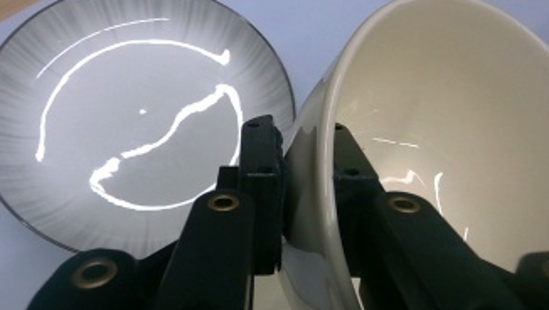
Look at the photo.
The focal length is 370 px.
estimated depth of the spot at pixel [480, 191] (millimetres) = 132
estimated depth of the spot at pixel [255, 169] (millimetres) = 86
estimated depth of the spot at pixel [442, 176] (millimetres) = 143
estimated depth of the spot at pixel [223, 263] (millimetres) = 60
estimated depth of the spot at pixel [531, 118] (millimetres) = 118
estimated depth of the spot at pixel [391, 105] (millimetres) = 132
